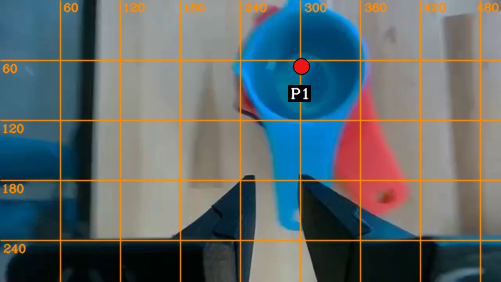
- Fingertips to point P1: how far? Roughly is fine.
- 101 mm
